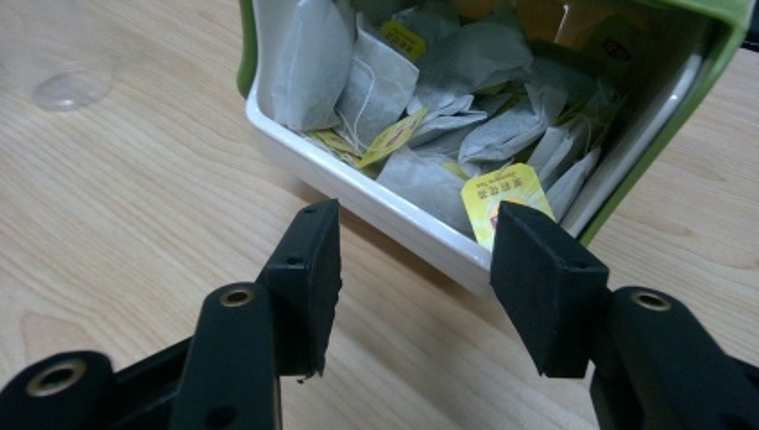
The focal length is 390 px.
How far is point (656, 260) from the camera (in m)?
0.197
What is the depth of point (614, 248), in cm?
20.2
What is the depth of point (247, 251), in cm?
19.0
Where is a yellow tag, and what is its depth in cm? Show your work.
Position in the image: (509, 183)
Opposite edges: (470, 219), (541, 189)
Size in the image = √((541 − 470)² + (219 − 189)²) = 77 px
Physical size ≈ 2.8 cm
Distance = focal length × physical size ÷ size in the image = 390 × 2.8 ÷ 77 = 14.2 cm
